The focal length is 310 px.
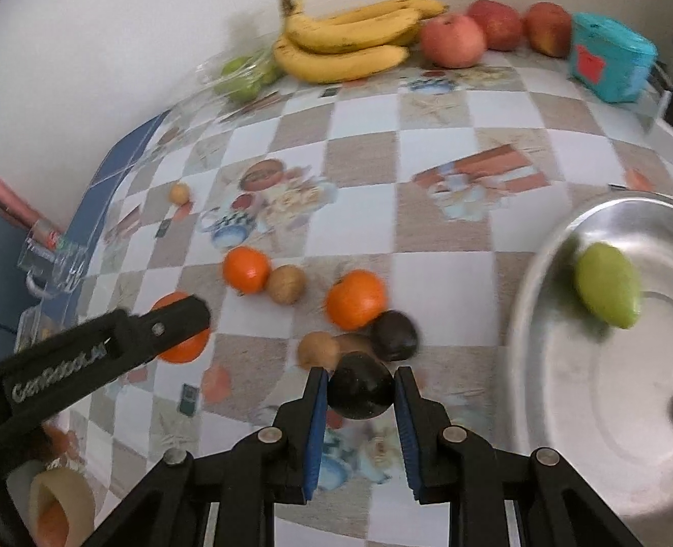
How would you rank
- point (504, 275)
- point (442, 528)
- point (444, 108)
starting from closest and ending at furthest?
point (442, 528) → point (504, 275) → point (444, 108)

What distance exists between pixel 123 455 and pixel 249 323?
196 millimetres

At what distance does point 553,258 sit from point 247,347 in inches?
7.91

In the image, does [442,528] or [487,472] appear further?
[442,528]

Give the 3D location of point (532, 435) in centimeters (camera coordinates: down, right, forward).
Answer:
(7.5, 9.1, 11.1)

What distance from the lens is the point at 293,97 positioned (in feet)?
1.080

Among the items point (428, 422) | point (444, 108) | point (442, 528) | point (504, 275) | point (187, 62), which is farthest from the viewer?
point (187, 62)

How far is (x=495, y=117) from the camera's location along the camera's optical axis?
0.222 meters

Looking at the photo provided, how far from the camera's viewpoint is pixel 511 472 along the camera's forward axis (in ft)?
0.195

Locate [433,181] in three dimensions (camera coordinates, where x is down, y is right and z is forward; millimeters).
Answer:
(-69, 70, 215)

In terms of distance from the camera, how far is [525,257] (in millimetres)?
169

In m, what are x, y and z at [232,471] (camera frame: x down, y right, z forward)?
(0.046, -0.025, 0.060)

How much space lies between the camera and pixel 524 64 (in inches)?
9.75

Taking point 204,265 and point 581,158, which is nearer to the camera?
point 581,158

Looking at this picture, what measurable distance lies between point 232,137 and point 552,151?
0.333m

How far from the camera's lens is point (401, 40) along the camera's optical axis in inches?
11.01

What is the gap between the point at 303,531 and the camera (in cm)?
14.1

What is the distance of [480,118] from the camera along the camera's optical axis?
226mm

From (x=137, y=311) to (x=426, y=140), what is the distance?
31.6cm

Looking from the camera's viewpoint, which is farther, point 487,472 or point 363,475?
point 363,475

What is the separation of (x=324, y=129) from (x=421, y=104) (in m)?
0.096

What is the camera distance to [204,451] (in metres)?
0.185

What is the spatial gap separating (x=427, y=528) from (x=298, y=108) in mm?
387
